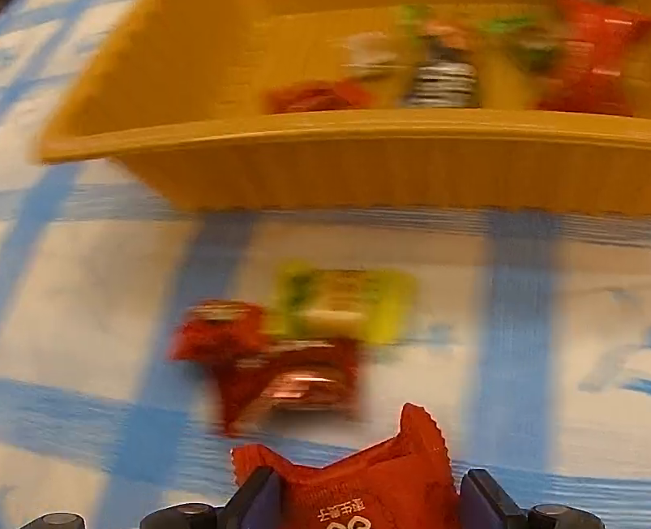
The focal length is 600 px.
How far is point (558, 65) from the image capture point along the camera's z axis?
242mm

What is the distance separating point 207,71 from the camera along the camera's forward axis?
0.306m

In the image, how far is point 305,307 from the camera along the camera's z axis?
0.683 feet

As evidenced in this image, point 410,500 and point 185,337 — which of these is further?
point 185,337

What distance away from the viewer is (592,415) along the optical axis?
0.569 feet

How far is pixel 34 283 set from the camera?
0.266 meters

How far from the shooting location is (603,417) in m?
0.172

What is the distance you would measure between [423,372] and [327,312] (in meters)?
0.038

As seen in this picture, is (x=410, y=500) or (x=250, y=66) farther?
(x=250, y=66)

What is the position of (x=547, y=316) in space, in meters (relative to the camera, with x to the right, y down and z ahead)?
(0.076, 0.017, 0.198)

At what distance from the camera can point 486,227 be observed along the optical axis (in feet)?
0.738

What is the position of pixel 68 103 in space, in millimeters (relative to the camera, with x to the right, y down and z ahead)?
(-104, -67, 225)

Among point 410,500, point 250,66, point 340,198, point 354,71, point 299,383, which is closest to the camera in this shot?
point 410,500

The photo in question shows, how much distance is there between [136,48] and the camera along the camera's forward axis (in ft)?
0.849

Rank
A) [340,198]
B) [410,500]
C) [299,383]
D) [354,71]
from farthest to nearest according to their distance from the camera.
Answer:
[354,71] → [340,198] → [299,383] → [410,500]

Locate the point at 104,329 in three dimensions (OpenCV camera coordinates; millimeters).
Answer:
(-91, 25, 239)

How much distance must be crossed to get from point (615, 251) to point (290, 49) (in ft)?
0.687

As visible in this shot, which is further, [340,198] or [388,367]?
[340,198]

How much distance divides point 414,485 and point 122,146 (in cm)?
14.4

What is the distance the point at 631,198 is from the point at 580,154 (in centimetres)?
3.7

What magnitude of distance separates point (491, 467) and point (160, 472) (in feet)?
0.365

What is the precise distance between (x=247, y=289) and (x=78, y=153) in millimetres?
83

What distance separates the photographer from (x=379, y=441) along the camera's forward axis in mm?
185
